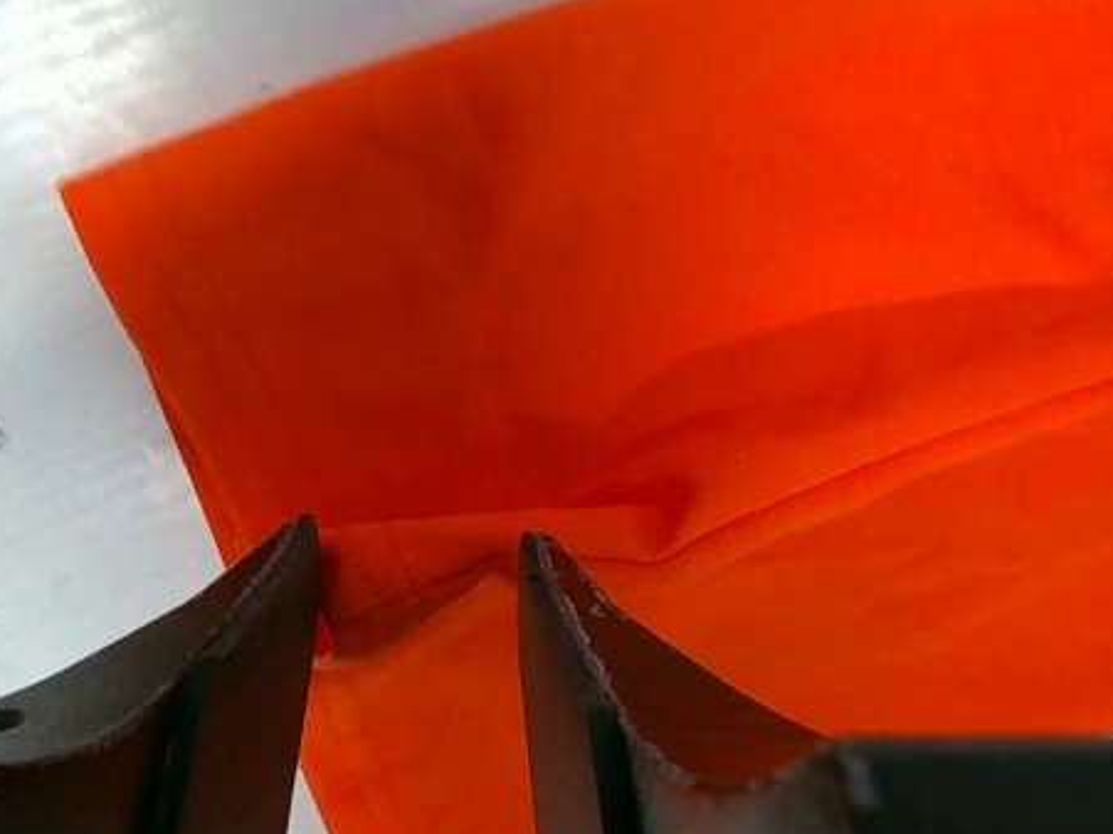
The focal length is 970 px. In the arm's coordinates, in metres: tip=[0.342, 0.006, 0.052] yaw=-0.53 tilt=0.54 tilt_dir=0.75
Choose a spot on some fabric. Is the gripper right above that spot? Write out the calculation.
Fabric: pixel (795, 270)
Going straight down, the gripper lands at: (390, 451)
Offset right in the image ≈ 0.078 m
Offset up in the image ≈ 0.034 m
Image right, in the arm's axes = (cos(yaw), sin(yaw)) = (cos(-0.53), sin(-0.53)) = (0.863, -0.506)
Image up, in the arm's axes = (-sin(yaw), cos(yaw)) = (0.506, 0.863)
Move = offset right · image right + offset up · image up = 0.078 · (0.863, -0.506) + 0.034 · (0.506, 0.863) = (0.085, -0.010) m
Goal = tip + move = (0.342, 0.006) + (0.085, -0.010) = (0.427, -0.004) m
Distance to move = √(0.085² + (-0.010)²) = 0.086 m
Lined up (within 0.02 m)? 0.086 ≥ 0.02, so no
